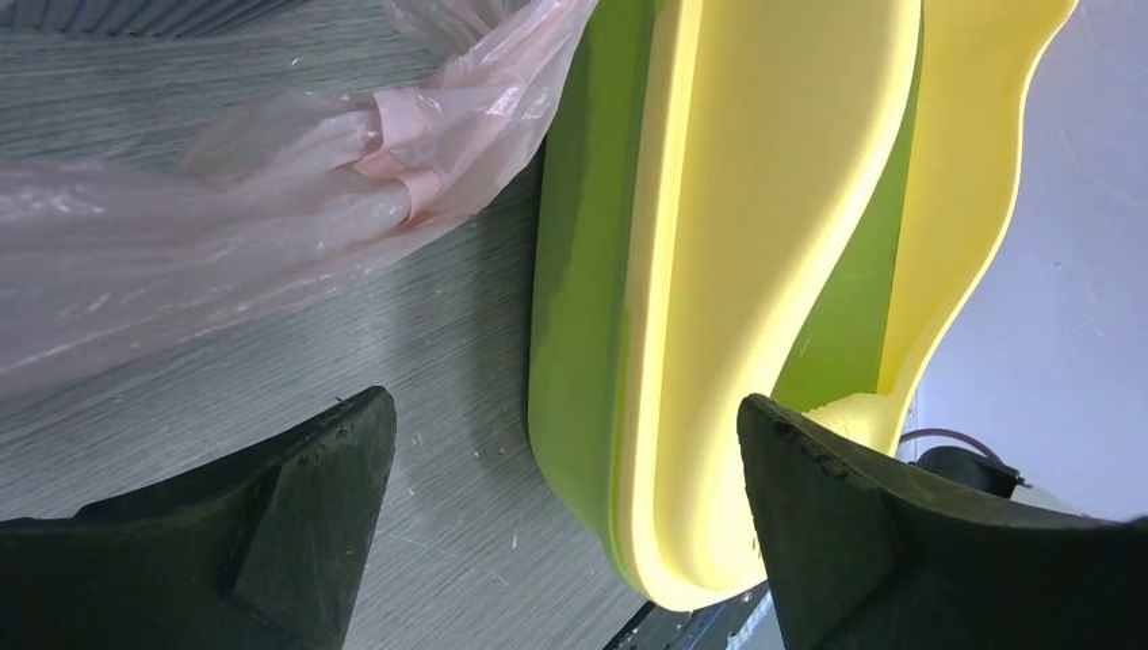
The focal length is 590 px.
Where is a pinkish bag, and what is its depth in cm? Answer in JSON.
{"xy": [324, 182], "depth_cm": 7.1}
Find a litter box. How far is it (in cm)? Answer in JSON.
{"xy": [783, 163], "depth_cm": 18.2}
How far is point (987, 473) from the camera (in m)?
0.438
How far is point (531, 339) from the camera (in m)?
0.274
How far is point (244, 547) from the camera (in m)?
0.081
